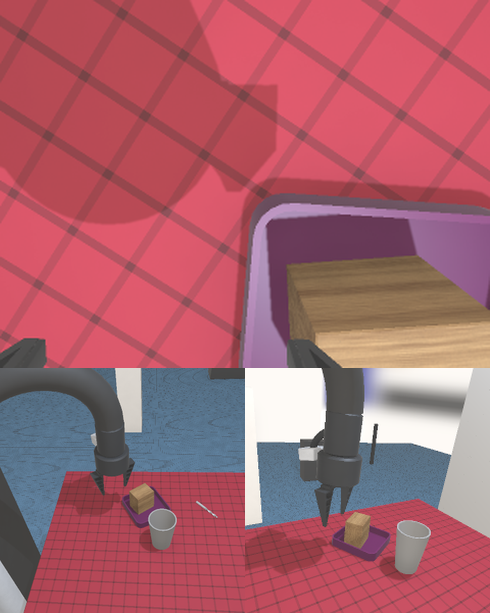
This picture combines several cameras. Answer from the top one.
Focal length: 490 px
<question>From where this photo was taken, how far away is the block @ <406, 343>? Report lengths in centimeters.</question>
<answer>14.9cm.</answer>
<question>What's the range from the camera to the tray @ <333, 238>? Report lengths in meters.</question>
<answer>0.209m.</answer>
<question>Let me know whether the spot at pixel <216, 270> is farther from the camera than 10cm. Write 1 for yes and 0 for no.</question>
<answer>1</answer>
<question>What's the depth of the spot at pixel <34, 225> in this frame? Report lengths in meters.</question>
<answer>0.204m.</answer>
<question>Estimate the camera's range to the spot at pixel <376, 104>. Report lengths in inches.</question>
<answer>8.0in.</answer>
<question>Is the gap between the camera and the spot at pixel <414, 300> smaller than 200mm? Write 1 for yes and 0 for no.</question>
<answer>1</answer>
